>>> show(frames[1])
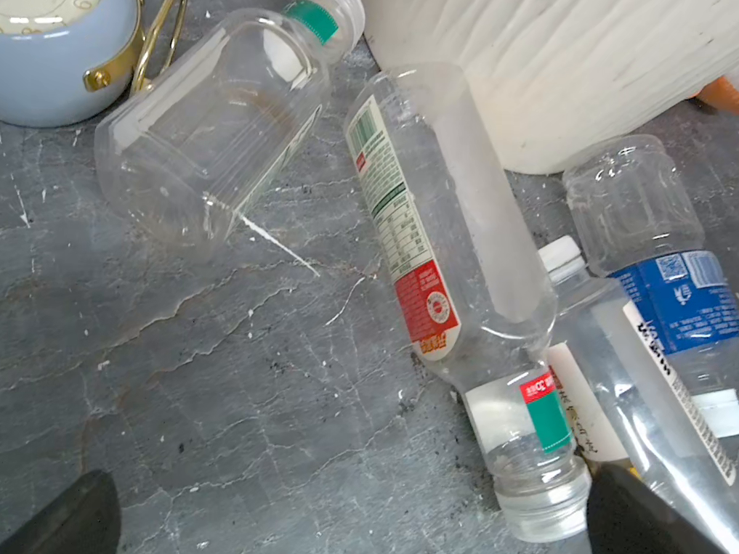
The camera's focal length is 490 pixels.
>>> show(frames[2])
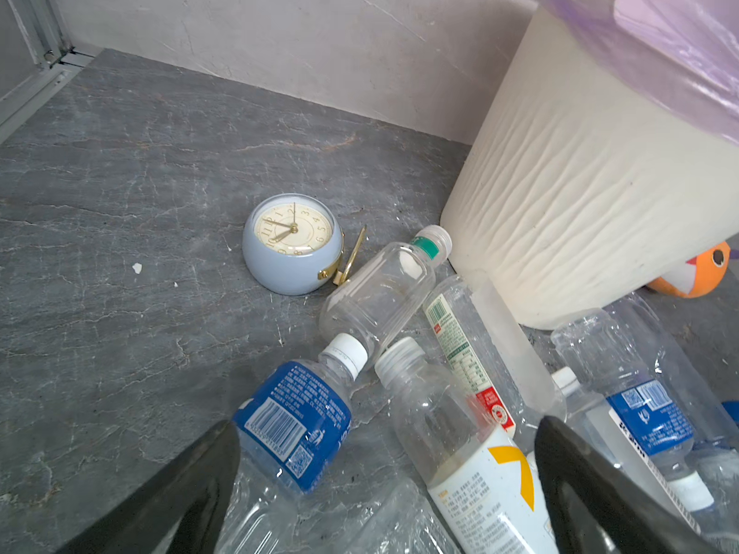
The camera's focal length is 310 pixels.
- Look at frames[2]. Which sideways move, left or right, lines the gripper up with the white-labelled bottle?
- Right
